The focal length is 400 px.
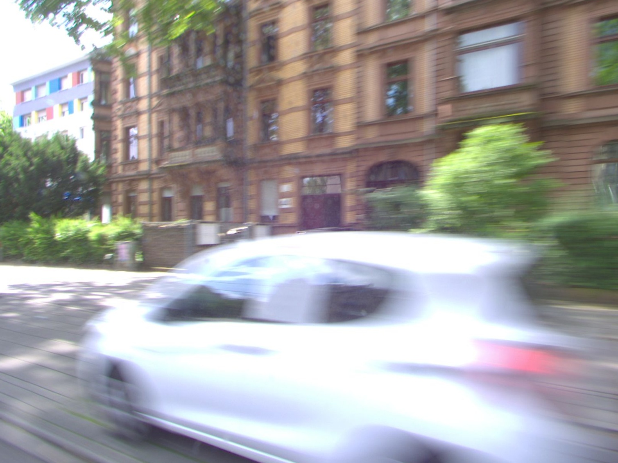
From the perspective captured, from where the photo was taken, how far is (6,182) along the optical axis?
1980 cm

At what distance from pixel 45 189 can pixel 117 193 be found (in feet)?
18.1

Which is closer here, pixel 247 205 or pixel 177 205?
pixel 247 205

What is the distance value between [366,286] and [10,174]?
22.3 m

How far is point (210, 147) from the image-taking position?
1948 cm

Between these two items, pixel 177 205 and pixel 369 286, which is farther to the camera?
pixel 177 205

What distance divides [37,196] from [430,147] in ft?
58.6

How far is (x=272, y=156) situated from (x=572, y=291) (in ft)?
46.3

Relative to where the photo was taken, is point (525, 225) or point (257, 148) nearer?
point (525, 225)

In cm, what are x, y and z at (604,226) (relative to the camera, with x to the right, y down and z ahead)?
(552, -9, 723)

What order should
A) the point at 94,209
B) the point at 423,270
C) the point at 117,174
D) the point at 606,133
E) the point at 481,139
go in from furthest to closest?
the point at 117,174 > the point at 94,209 > the point at 606,133 > the point at 481,139 > the point at 423,270

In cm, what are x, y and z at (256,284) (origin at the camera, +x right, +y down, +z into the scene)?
(-43, 44, 342)

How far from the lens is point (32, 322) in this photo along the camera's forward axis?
266 inches

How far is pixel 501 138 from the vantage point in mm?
9620

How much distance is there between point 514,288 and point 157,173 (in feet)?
75.8

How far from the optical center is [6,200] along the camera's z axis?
20.0 m

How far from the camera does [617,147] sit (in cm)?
1253

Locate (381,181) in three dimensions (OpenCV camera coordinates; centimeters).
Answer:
(300, -195, 1632)

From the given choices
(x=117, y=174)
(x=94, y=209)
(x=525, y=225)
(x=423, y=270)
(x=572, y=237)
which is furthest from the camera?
(x=117, y=174)

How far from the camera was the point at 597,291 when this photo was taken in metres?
7.30

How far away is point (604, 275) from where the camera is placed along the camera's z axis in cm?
724

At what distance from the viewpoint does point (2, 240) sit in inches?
797

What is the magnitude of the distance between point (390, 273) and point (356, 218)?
1462cm
